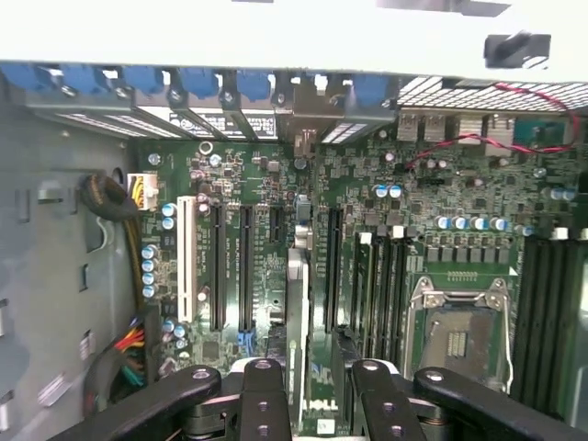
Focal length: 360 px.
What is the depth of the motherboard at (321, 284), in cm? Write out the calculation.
Actual span ≈ 27.2 cm
Opposite edges: (144, 292), (522, 275)
Span in the image = sqrt((522 - 144)^2 + (292 - 275)^2) = 378 px
Depth = focal length * actual span / span in the image = 360 * 27.2 / 378 = 25.9 cm
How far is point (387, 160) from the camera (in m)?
0.241
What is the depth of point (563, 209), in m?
0.258
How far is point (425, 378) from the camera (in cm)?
9.8
